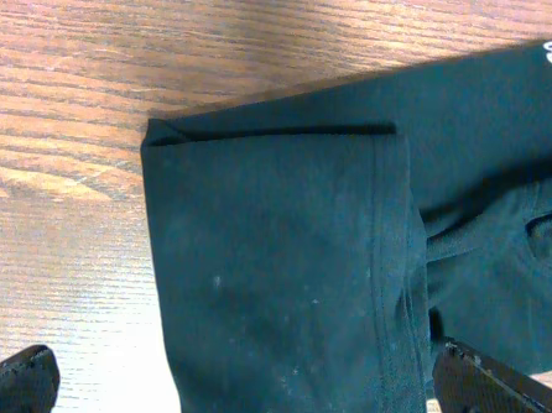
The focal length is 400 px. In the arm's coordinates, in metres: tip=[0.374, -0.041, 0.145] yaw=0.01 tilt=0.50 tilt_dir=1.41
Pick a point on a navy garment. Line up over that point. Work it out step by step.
Navy garment: at (400, 199)
Going straight down, the gripper lands at: (223, 289)
Gap right in the image ≈ 0.106 m
Gap up in the image ≈ 0.055 m
Image right, in the arm's axes = (cos(yaw), sin(yaw)) = (cos(0.01), sin(0.01)) = (1.000, 0.010)
Image up, in the arm's axes = (-sin(yaw), cos(yaw)) = (-0.010, 1.000)
Move = gap right × image right + gap up × image up = 0.106 × (1.000, 0.010) + 0.055 × (-0.010, 1.000) = (0.105, 0.056) m
Target = tip + move = (0.374, -0.041) + (0.105, 0.056) = (0.479, 0.015) m
Length of the move = √(0.105² + 0.056²) = 0.119 m
Lined up already (within 0.02 m)? 0.119 ≥ 0.02, so no
